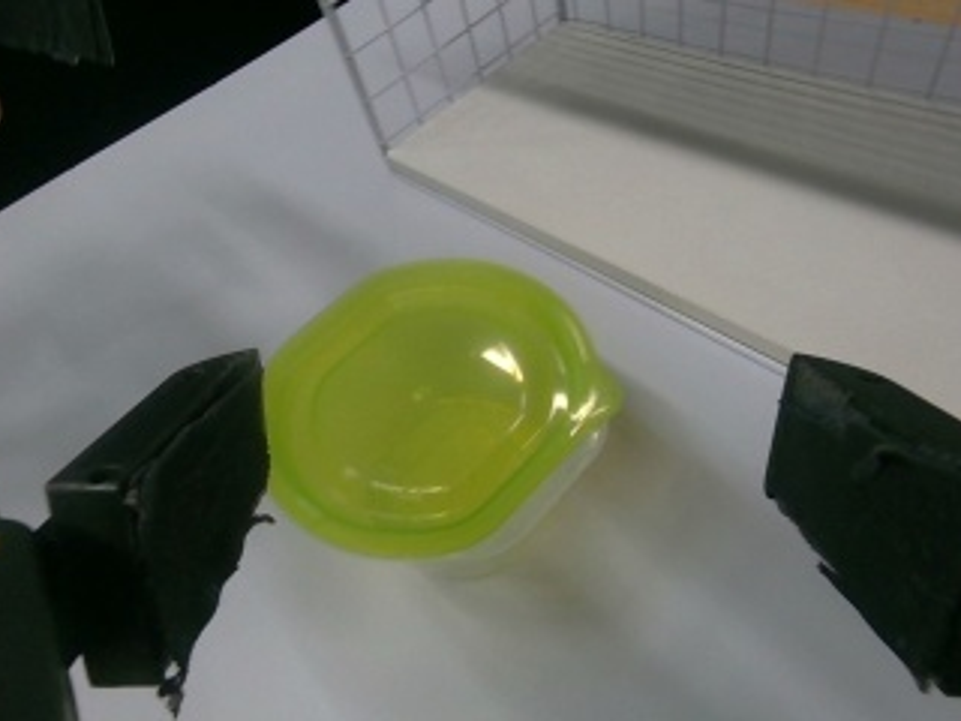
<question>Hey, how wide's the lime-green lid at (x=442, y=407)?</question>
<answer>~0.101 meters</answer>
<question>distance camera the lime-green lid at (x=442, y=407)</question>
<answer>~0.201 meters</answer>
